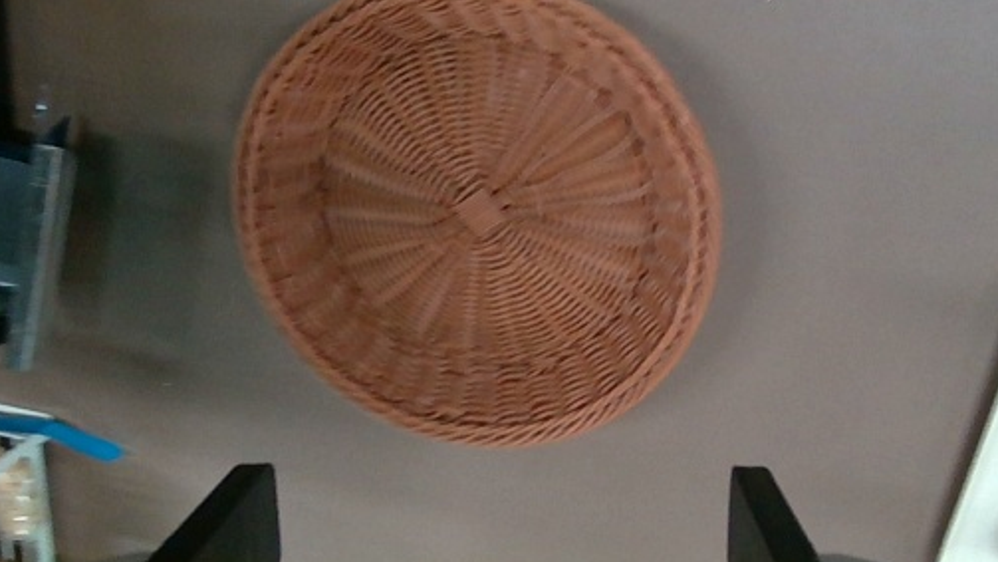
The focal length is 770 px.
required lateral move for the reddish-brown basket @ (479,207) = left
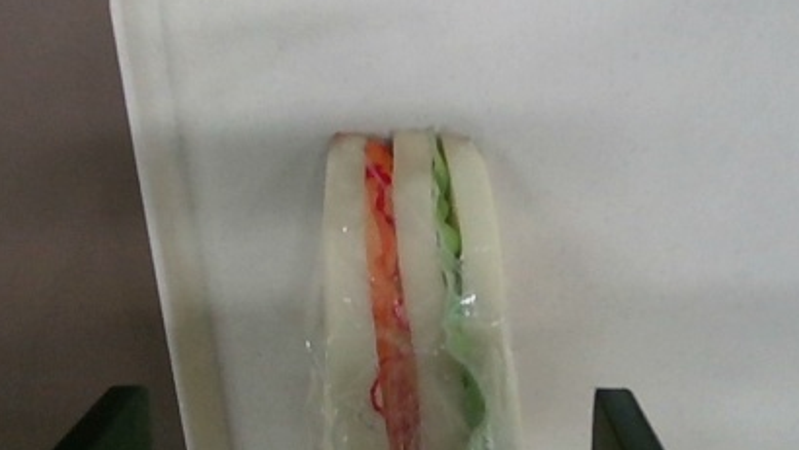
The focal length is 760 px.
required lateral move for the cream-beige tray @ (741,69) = right
